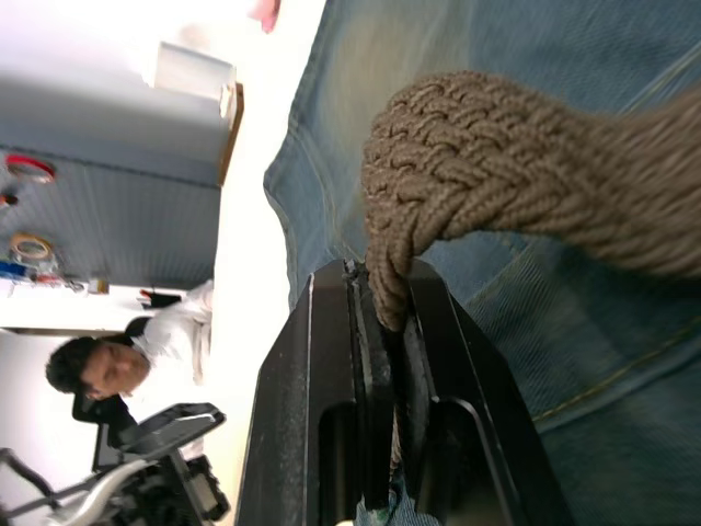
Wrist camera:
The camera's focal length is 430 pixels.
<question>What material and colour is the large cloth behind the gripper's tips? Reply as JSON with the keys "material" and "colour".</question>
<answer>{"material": "denim", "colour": "blue"}</answer>
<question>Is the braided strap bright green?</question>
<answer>No, the braided strap is brown.</answer>
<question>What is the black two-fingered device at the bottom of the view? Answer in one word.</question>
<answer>Gripper</answer>
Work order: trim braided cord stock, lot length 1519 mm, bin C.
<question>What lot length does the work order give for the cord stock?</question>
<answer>1519 mm</answer>
<question>0.04 m — is the woven strap near (525, 182) closer than that to the camera?</question>
<answer>No.</answer>
